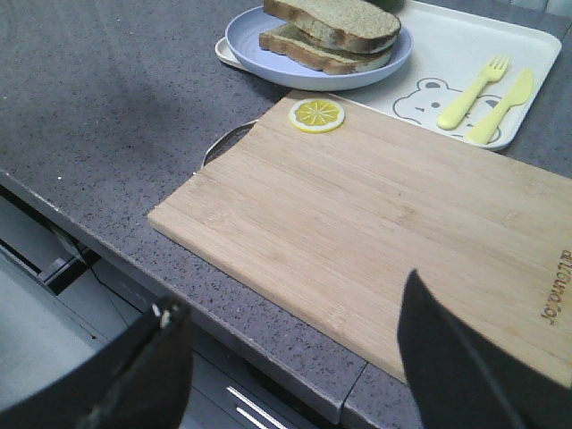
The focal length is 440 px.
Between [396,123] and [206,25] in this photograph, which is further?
[206,25]

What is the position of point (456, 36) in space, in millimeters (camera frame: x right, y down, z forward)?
(232, -225, 595)

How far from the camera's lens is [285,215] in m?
0.374

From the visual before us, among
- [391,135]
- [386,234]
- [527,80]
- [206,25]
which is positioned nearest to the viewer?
[386,234]

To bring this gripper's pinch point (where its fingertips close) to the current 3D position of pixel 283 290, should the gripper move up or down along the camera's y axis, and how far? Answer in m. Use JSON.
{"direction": "down", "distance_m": 0.032}

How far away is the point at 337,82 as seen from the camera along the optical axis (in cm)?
46.7

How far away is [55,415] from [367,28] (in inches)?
19.89

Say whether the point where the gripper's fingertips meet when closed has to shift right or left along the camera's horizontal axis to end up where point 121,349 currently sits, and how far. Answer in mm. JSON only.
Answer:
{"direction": "left", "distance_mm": 34}

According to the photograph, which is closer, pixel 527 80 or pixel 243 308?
pixel 243 308

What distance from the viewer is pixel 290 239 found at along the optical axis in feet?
1.169

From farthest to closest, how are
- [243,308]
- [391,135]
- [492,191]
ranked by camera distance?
[391,135] > [492,191] > [243,308]

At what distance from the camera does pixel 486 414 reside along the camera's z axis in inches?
2.70

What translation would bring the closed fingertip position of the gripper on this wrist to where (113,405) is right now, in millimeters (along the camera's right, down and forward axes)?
(-30, 0, -45)

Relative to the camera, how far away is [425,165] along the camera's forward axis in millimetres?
409

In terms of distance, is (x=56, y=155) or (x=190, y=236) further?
(x=56, y=155)

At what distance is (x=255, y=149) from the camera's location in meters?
0.432

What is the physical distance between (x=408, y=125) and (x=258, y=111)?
16.7 centimetres

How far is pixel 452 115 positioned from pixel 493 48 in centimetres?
17.1

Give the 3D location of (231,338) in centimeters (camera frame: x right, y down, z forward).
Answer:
(-3.9, 10.0, 33.0)

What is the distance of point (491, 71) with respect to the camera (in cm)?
52.4

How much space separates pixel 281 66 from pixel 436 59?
197 mm

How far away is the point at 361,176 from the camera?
403mm

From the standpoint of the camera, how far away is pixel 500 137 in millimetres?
447

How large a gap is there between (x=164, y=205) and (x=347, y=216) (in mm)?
160

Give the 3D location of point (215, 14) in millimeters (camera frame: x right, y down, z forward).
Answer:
(-102, -286, 669)

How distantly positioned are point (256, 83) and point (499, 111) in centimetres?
27.6

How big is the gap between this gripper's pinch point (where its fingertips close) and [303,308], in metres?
0.206
